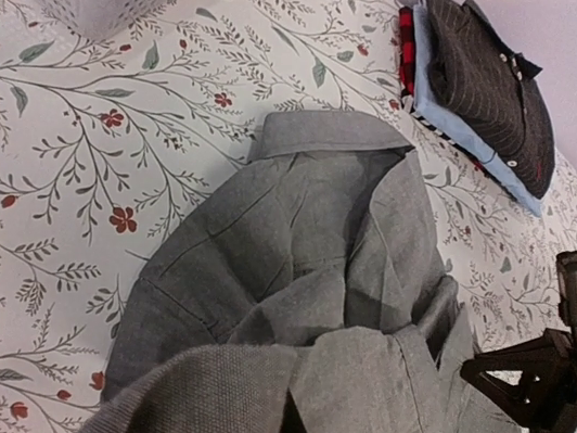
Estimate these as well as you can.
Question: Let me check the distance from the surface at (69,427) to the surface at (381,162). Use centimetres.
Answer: roughly 31 centimetres

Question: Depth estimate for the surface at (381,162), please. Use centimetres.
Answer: Its depth is about 32 centimetres.

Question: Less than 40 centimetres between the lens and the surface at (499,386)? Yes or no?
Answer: Yes.

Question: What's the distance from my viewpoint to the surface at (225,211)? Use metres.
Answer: 0.24 metres or so.

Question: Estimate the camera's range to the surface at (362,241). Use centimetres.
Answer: Somewhere near 28 centimetres.

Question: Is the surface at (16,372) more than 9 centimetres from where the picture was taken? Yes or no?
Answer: Yes.

